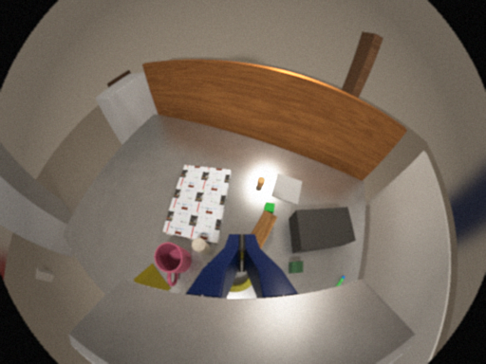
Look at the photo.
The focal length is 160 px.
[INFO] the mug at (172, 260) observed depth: 0.385 meters.
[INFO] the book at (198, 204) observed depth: 0.457 meters.
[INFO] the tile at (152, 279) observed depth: 0.349 meters.
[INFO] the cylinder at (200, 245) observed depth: 0.348 meters.
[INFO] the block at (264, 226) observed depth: 0.406 meters.
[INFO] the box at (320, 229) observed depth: 0.380 meters.
